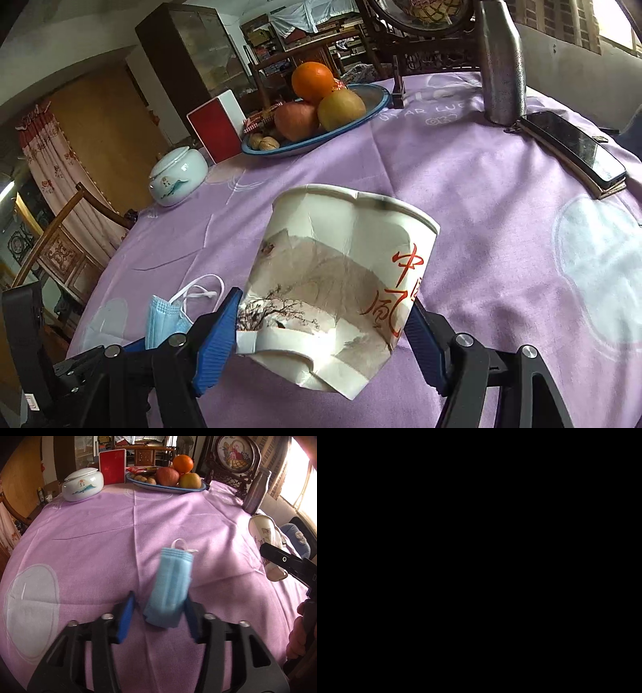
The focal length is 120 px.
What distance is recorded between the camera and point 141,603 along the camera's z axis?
122 millimetres

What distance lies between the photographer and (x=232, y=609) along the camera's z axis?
4.91 inches

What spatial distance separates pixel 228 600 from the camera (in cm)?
13.2

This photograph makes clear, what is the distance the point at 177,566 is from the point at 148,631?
69 millimetres

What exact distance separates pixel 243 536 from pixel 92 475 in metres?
0.420

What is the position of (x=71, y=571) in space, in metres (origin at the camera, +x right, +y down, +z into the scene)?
(-0.118, 0.012, 0.134)

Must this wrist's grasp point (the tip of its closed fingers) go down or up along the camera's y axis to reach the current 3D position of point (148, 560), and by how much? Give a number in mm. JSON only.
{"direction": "up", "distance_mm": 38}

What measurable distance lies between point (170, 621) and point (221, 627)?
5.0 centimetres

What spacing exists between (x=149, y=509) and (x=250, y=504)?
39.6cm

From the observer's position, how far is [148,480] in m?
0.310

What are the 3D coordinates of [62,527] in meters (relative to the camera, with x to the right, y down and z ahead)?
(-0.200, -0.072, 0.186)

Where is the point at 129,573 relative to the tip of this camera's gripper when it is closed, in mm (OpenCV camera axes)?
(-34, -21, 12)

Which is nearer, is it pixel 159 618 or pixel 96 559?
pixel 159 618

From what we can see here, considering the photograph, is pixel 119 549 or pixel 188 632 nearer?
pixel 188 632

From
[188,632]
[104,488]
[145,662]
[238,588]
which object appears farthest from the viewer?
[104,488]

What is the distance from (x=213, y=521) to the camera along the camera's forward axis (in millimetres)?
245

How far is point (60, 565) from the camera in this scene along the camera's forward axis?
136 mm

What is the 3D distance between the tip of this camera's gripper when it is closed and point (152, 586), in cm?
1.1

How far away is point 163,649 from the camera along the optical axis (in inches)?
3.72

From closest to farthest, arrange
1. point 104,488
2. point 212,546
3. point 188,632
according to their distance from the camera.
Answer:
point 188,632 → point 212,546 → point 104,488

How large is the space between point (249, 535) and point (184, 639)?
0.279 meters

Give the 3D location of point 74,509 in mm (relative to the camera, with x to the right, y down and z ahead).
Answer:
(-213, -134, 230)

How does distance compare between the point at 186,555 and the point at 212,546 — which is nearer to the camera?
the point at 186,555

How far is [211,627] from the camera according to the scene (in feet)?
0.210

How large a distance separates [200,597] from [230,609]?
1.80 inches

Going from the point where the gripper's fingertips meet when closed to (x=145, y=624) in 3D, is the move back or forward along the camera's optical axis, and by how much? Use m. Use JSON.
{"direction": "back", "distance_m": 0.022}

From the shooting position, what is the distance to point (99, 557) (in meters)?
0.152
